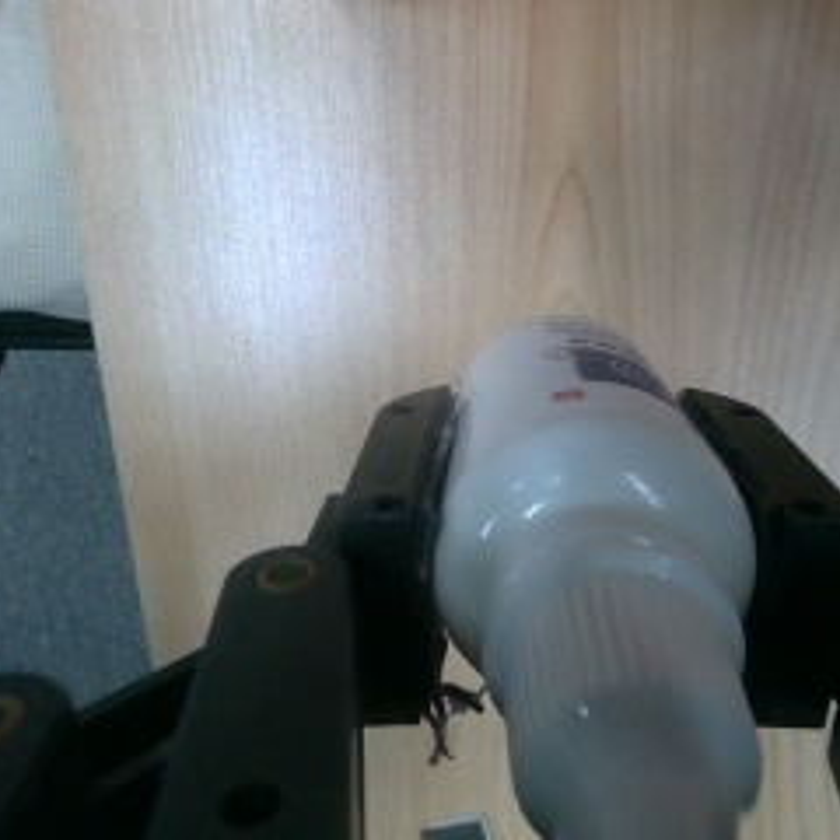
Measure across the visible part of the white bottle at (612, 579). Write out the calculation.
True size ≈ 3.1 cm
Edges: (435, 583), (750, 576)
Size in the image = √((750 − 435)² + (583 − 576)²) = 315 px
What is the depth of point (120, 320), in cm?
20.0
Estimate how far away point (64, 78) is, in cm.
18.1
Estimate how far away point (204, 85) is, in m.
0.181
